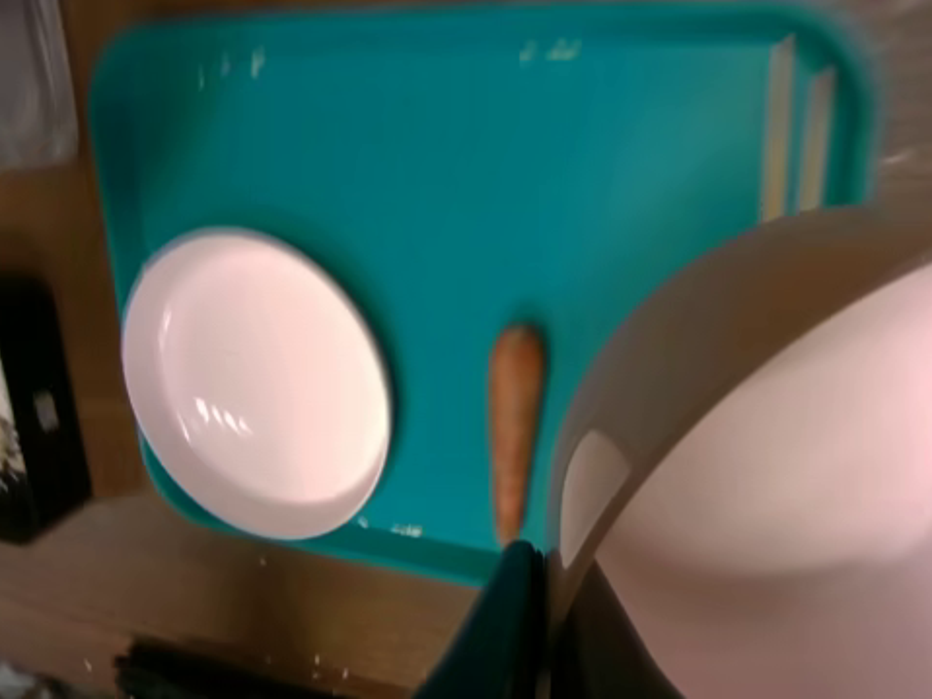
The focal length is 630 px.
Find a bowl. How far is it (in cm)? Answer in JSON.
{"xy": [253, 374], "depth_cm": 38.1}
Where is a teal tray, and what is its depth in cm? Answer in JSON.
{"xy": [497, 156], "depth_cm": 31.1}
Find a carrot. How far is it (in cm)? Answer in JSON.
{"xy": [518, 357], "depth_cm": 30.8}
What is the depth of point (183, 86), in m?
0.351
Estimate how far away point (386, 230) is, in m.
0.338
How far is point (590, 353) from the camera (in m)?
0.322
